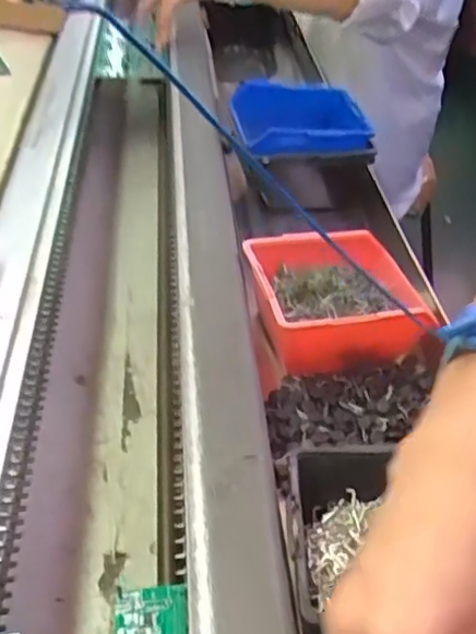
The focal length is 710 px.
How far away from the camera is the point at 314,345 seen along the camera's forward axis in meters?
0.51

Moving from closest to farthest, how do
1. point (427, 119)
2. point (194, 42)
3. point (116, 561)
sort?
point (116, 561)
point (194, 42)
point (427, 119)

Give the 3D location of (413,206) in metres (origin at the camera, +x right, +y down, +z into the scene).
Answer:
(0.329, -0.206, 1.308)

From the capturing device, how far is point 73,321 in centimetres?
85.7

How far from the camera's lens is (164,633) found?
1.085 ft

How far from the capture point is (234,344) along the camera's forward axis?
1.584ft

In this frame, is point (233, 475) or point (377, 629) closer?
point (377, 629)

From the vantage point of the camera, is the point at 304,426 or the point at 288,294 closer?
the point at 304,426

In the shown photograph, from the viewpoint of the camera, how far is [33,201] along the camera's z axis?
0.69m

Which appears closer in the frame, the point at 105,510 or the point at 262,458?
the point at 262,458

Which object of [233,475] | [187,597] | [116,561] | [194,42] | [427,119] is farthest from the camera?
[427,119]

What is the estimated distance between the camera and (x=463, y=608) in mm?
246

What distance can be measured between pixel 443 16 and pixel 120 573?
3.030 ft

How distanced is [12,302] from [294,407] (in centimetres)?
21.2

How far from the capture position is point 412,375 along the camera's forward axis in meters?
0.53

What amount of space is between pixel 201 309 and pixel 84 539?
7.03 inches

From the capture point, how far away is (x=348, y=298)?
0.55 meters

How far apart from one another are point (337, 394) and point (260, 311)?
4.68 inches

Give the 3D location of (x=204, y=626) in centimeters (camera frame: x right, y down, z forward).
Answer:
(-1.5, 14.5, 32.6)

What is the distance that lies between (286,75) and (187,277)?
77.4cm

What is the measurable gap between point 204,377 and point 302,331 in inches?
3.33

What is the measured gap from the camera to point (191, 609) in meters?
0.34

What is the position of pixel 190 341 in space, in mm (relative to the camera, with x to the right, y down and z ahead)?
(-31, 17, 480)
